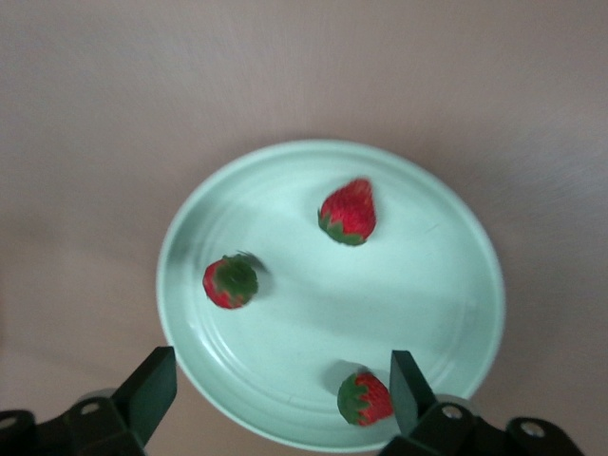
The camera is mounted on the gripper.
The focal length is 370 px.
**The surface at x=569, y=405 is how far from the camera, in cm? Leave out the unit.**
23.8

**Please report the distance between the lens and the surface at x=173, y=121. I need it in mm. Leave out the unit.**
219

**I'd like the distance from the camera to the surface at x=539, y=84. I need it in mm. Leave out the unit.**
188

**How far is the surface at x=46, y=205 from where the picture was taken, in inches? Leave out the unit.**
9.7

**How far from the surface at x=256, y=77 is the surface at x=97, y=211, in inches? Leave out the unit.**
5.5

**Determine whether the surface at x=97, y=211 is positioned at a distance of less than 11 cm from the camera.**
No

